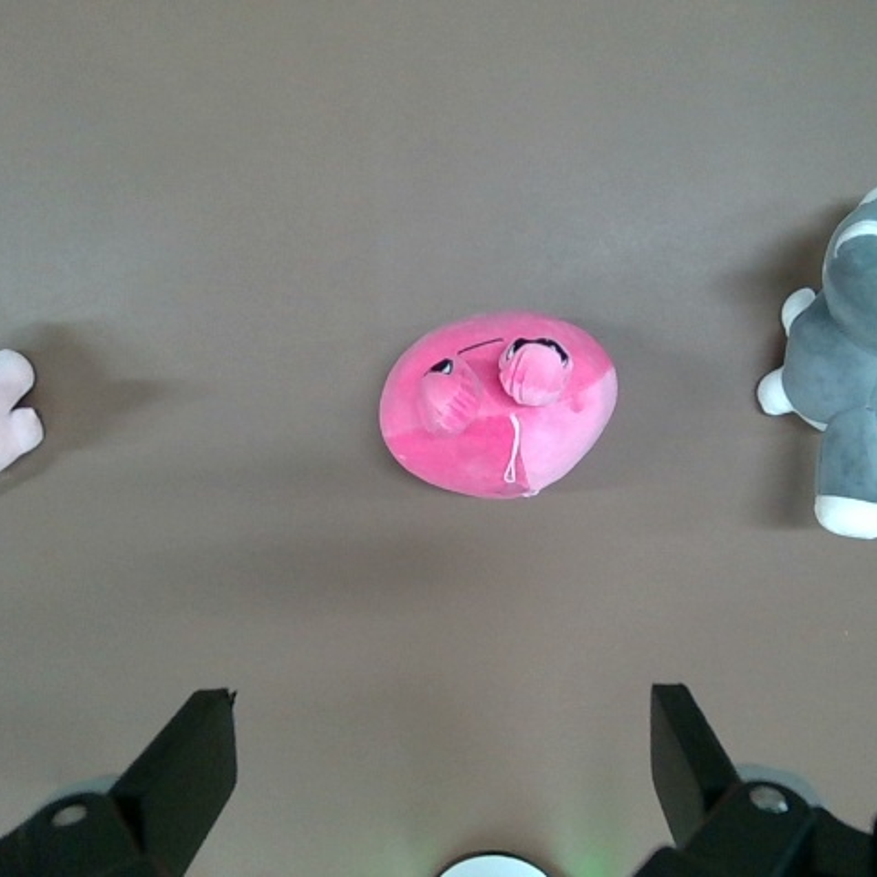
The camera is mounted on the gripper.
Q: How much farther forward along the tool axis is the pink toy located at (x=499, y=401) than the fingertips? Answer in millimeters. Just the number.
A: 338
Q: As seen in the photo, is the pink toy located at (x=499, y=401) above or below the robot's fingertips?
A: above
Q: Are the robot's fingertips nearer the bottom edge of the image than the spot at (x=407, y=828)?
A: no
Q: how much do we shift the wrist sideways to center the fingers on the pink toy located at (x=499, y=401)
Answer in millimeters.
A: right by 21
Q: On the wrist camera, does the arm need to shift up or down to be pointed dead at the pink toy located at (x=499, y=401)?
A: up
